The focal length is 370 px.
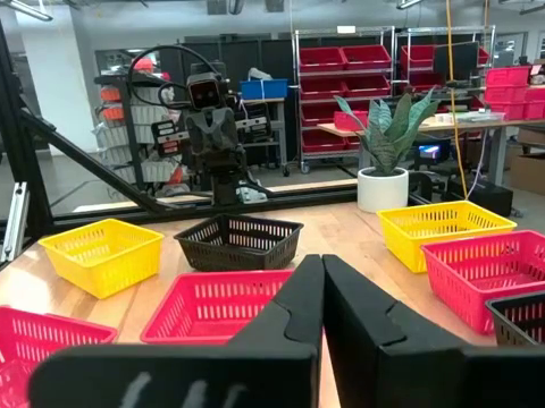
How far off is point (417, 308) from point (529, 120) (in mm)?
2699

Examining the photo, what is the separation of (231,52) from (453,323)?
14.557ft

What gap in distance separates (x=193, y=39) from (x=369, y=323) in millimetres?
5025

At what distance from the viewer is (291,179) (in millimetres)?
4145

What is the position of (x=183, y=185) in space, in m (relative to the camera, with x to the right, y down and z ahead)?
(-0.775, -0.163, 3.252)

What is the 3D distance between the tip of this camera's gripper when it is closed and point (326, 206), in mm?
663

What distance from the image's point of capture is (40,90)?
5.009 meters

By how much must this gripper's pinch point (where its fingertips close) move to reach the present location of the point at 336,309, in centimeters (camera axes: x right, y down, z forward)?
(0.0, 0.4, -2.6)

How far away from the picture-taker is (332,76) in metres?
4.234

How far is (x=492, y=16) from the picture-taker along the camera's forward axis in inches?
188.29

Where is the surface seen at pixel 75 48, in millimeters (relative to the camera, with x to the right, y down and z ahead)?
(-2590, -2056, 4923)

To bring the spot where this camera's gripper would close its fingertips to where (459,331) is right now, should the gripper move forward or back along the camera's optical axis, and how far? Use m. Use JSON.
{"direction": "forward", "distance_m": 0.250}

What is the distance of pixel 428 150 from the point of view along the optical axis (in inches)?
145.83

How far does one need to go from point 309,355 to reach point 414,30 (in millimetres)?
5197

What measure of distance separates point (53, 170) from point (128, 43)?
1990 mm

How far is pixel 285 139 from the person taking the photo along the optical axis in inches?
174.19

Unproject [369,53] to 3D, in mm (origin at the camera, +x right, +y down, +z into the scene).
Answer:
(1128, -1743, 4243)

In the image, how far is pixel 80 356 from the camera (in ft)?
0.117

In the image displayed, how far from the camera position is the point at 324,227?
2.141ft

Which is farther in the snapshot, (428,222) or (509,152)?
(509,152)

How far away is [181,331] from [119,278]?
15.3cm

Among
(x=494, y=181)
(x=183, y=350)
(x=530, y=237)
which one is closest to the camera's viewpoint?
(x=183, y=350)

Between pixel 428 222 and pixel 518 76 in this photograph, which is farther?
pixel 518 76

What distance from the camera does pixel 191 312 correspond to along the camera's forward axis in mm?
397

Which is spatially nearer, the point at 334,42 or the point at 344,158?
the point at 334,42

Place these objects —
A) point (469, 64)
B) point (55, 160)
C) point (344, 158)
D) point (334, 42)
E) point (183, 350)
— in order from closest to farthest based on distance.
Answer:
1. point (183, 350)
2. point (469, 64)
3. point (334, 42)
4. point (344, 158)
5. point (55, 160)

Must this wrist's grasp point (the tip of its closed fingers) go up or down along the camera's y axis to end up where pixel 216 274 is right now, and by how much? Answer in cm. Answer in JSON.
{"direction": "down", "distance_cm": 5.6}
